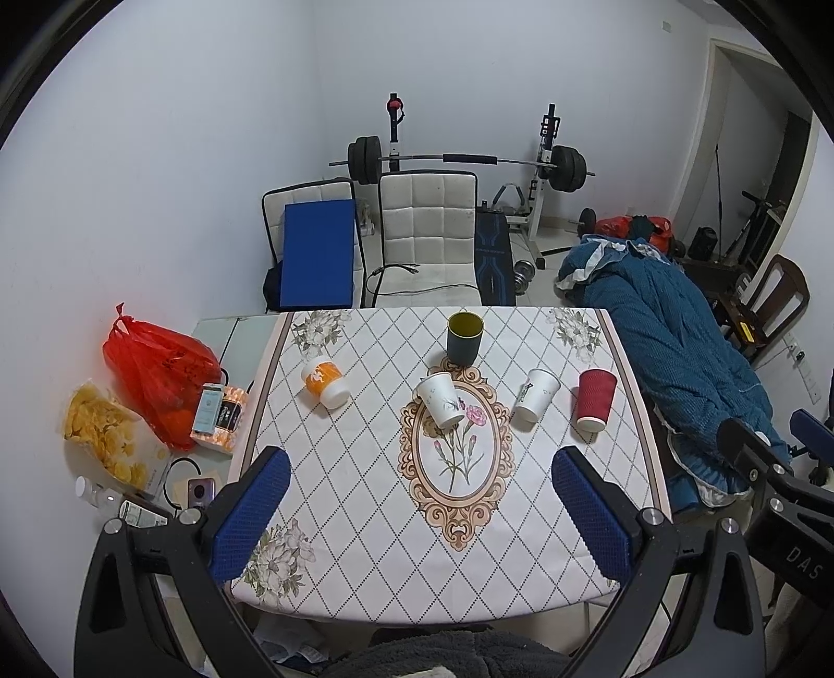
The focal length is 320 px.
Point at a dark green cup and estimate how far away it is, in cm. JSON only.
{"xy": [464, 337], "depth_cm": 62.0}
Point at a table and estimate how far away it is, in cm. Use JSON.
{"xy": [364, 522], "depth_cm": 49.3}
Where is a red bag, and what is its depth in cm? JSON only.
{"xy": [156, 365], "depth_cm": 49.5}
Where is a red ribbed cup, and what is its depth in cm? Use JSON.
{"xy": [596, 400], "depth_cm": 57.2}
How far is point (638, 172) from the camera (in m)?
1.92
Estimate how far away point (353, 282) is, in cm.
135.5
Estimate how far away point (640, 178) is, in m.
1.96
